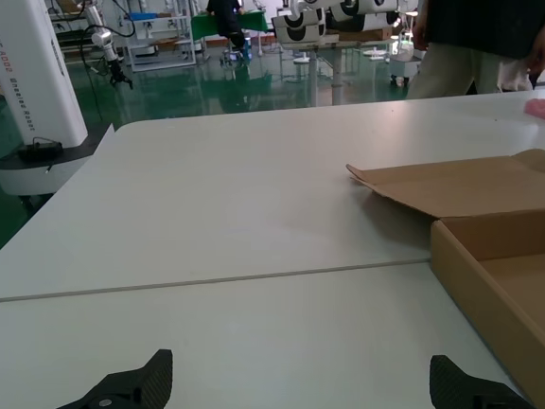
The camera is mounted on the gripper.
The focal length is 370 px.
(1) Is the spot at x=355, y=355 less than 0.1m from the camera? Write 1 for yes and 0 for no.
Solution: 0
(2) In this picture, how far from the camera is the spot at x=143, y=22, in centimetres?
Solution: 504.4cm
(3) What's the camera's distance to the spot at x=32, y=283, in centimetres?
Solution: 39.5cm
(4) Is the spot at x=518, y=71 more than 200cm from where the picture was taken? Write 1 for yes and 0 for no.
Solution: 0
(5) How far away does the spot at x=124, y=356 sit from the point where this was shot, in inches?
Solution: 12.1in
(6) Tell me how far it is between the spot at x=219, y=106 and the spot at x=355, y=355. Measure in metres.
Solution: 3.525m
